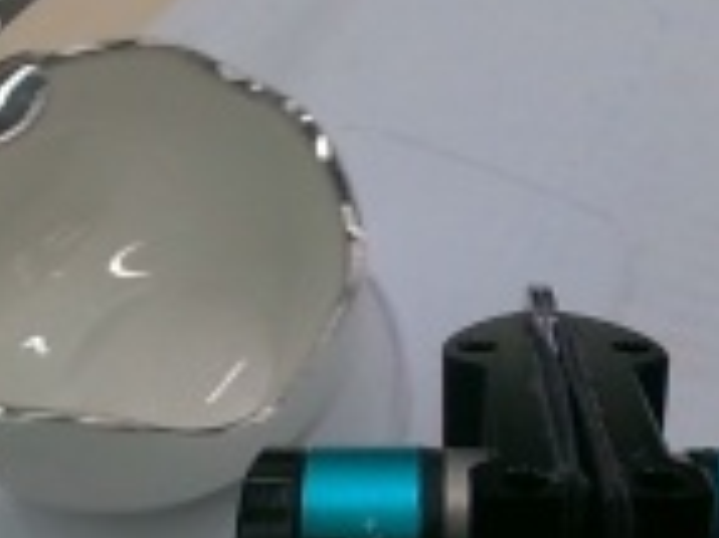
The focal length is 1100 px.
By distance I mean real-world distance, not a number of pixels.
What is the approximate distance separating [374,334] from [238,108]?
3.48 inches

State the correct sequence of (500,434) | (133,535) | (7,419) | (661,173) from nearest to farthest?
(500,434), (7,419), (133,535), (661,173)

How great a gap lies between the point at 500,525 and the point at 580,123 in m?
0.376

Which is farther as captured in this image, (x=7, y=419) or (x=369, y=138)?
(x=369, y=138)

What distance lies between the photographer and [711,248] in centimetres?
39.4

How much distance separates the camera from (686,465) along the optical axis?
0.082 metres

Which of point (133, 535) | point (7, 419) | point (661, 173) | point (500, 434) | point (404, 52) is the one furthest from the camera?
point (404, 52)

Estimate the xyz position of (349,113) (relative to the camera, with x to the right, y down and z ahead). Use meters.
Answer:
(-0.003, -0.062, 0.450)

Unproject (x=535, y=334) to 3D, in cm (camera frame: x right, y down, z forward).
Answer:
(2.0, 0.8, 12.4)

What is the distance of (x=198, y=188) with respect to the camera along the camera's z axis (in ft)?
1.121

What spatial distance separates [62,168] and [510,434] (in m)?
0.257

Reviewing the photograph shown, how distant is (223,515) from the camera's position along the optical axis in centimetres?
32.6

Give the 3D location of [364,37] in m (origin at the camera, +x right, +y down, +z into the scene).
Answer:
(0.003, -0.099, 0.480)

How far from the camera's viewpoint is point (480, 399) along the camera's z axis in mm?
108

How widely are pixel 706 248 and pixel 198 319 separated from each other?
0.184m

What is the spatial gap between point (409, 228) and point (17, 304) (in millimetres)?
146

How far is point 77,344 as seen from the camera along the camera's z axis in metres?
0.354

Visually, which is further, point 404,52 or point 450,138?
point 404,52

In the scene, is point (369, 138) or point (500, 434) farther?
point (369, 138)

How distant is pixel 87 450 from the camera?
268 mm

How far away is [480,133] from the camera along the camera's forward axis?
0.439 m

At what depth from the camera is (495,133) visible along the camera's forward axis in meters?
0.439

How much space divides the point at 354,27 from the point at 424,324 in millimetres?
163
